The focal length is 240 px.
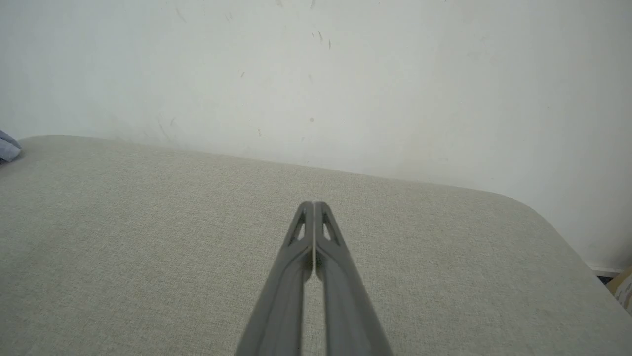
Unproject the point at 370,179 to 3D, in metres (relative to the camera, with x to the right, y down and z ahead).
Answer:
(0.101, 0.004, 0.441)

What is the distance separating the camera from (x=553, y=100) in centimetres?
44.3

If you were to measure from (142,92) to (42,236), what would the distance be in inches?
17.13

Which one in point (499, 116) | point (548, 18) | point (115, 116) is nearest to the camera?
point (548, 18)

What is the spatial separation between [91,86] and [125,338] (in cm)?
67.7

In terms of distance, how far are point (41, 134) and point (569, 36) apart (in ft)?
4.340

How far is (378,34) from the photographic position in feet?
1.422

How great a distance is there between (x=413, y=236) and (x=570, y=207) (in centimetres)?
55.6

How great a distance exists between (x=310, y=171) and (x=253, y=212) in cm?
15.3

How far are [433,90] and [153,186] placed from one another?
0.514 metres

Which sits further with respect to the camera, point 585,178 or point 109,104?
point 109,104

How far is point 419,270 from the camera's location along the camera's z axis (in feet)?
0.880

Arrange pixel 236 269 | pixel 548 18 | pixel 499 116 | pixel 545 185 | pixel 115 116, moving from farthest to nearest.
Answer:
pixel 115 116 → pixel 545 185 → pixel 499 116 → pixel 548 18 → pixel 236 269

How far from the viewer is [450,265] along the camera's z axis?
10.96 inches

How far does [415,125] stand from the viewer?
51.8 cm

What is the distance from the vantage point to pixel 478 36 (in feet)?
1.341

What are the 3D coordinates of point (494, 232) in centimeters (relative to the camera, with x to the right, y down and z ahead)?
(25.7, 7.9, 34.1)

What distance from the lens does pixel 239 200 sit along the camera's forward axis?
1.115 feet

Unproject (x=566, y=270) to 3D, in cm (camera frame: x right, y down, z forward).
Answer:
(32.7, 12.0, 29.9)

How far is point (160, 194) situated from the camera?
0.336m

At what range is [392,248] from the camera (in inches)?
11.39

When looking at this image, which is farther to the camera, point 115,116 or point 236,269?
point 115,116

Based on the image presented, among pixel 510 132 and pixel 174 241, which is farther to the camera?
pixel 510 132
